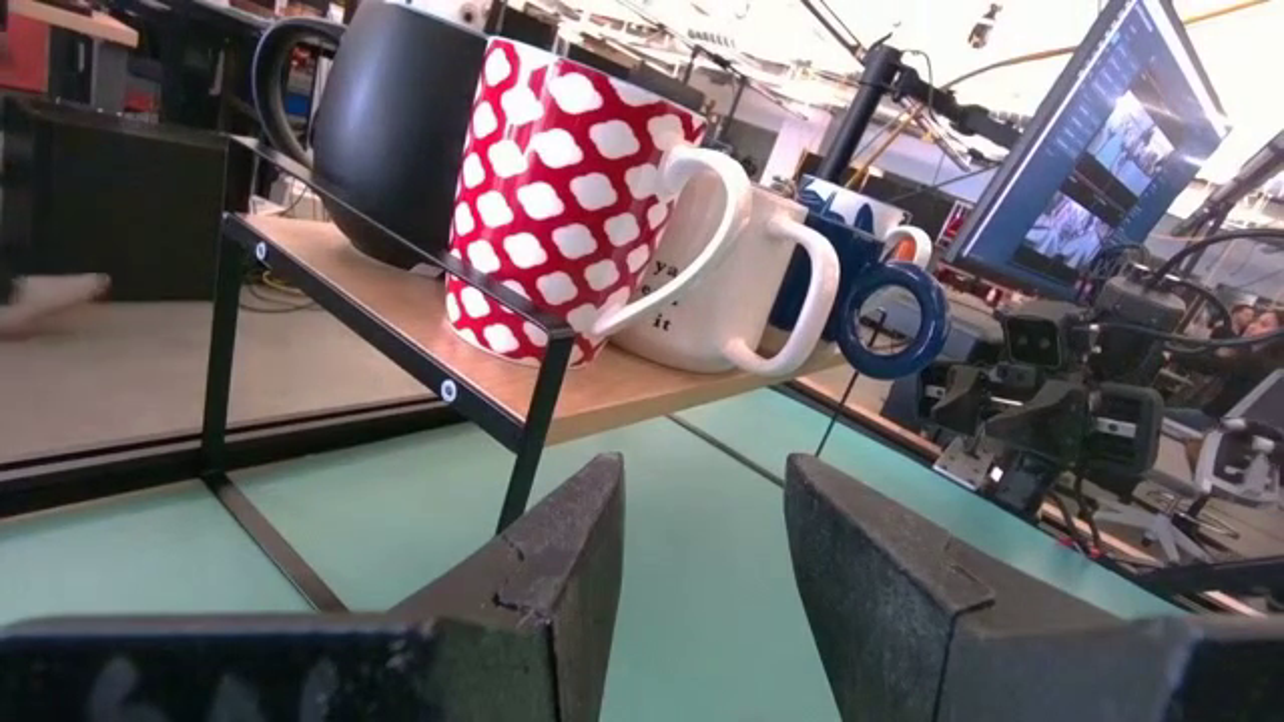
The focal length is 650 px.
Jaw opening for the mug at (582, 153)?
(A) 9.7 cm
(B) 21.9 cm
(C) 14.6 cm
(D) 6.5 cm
A
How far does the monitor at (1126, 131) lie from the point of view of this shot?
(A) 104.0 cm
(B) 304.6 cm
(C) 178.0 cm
A
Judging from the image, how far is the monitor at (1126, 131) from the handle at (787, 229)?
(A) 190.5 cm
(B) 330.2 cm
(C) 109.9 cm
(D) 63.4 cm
C
